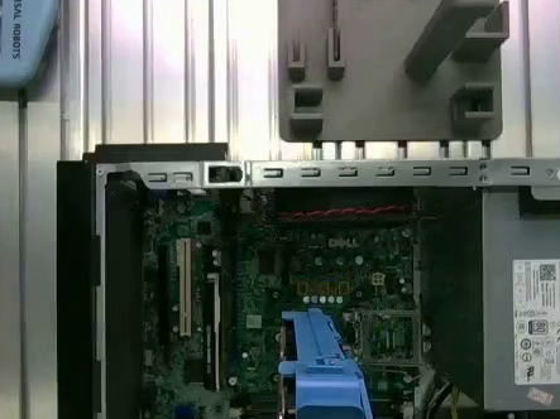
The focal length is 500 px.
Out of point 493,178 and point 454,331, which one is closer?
point 493,178

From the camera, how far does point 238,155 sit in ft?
1.57

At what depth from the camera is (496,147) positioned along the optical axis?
0.47 m

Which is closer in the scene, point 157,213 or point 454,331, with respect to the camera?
point 454,331

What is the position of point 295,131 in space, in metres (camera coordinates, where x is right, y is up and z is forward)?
(0.014, 0.071, 0.468)

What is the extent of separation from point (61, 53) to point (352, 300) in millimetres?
361

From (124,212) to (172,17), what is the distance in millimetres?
223

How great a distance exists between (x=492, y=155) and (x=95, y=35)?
0.39 metres

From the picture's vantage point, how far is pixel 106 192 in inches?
12.14

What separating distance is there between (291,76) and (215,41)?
8.5 cm

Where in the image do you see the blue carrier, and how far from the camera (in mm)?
[324, 412], 126 mm

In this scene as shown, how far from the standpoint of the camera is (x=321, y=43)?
47.8 centimetres

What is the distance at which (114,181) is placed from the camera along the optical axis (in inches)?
12.66

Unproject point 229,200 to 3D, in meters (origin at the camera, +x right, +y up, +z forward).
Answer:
(-0.044, 0.008, 0.441)

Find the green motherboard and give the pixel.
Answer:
(268, 280)

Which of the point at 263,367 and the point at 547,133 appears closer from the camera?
the point at 263,367

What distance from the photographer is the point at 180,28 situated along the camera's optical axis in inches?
19.37

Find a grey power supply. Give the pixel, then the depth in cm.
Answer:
(545, 304), 30.5 cm

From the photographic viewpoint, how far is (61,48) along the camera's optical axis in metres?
0.49

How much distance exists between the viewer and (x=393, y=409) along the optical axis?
0.43 meters
